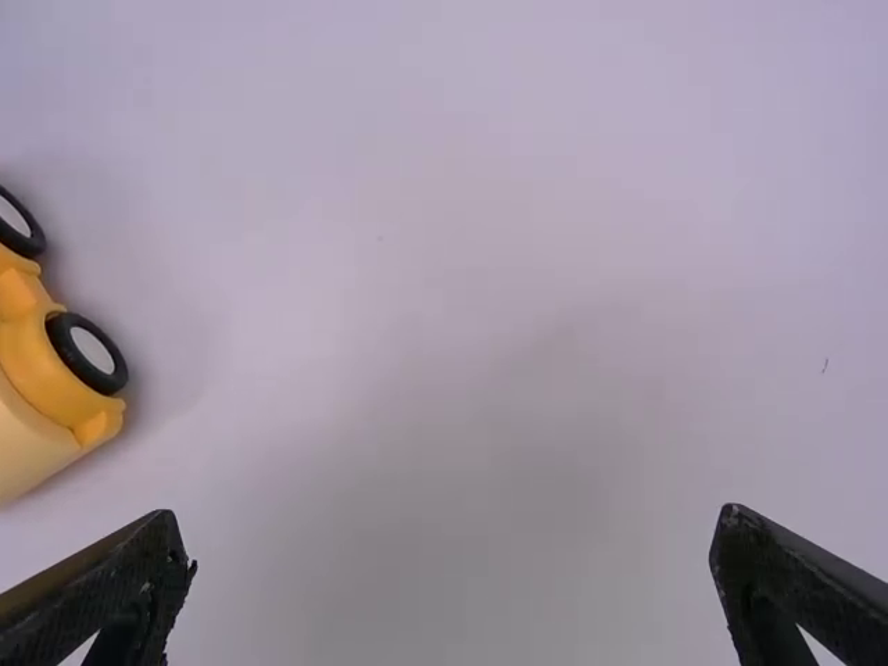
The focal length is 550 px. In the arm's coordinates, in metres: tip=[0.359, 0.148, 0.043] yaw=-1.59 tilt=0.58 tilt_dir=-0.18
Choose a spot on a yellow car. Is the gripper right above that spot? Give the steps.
Yellow car: at (63, 368)
Where the gripper would land: (425, 478)
Error right in the picture ~ -0.095 m
Error up in the picture ~ 0.034 m
Picture right, in the arm's axes = (cos(yaw), sin(yaw)) = (cos(-1.59), sin(-1.59)) = (-0.019, -1.000)
Picture up, in the arm's axes = (-sin(yaw), cos(yaw)) = (1.000, -0.019)
Move = error right * picture right + error up * picture up = -0.095 * (-0.019, -1.000) + 0.034 * (1.000, -0.019) = (0.036, 0.094) m
Target = tip + move = (0.359, 0.148) + (0.036, 0.094) = (0.395, 0.242) m
Distance to move = sqrt(0.036**2 + 0.094**2) = 0.101 m
Lined up (within 0.02 m)? 0.101 >= 0.02, so no
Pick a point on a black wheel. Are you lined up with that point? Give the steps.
Black wheel: at (90, 354)
Where the gripper would land: (425, 478)
Error right in the picture ~ -0.095 m
Error up in the picture ~ 0.038 m
Picture right, in the arm's axes = (cos(yaw), sin(yaw)) = (cos(-1.59), sin(-1.59)) = (-0.019, -1.000)
Picture up, in the arm's axes = (-sin(yaw), cos(yaw)) = (1.000, -0.019)
Move = error right * picture right + error up * picture up = -0.095 * (-0.019, -1.000) + 0.038 * (1.000, -0.019) = (0.040, 0.094) m
Target = tip + move = (0.359, 0.148) + (0.040, 0.094) = (0.399, 0.242) m
Distance to move = sqrt(0.040**2 + 0.094**2) = 0.102 m
Lined up (within 0.02 m)? 0.102 >= 0.02, so no
